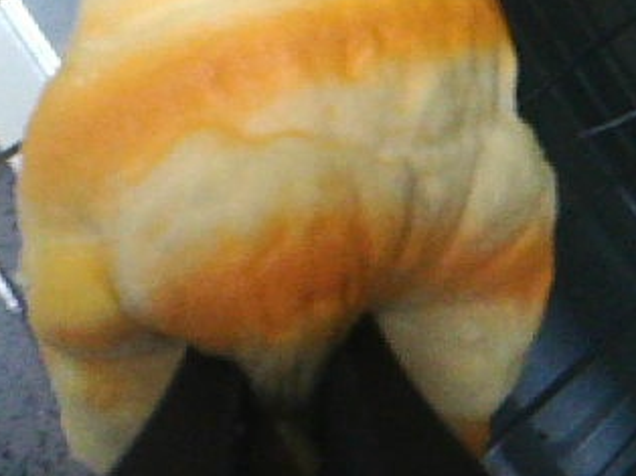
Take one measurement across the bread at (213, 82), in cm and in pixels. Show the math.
True span ≈ 5.8 cm
Edge pixels: (45, 91), (514, 66)
Span in pixels = √((514 - 45)² + (91 - 66)²) = 470 px
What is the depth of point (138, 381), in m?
0.110
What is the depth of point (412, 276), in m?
0.112
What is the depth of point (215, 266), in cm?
9.9
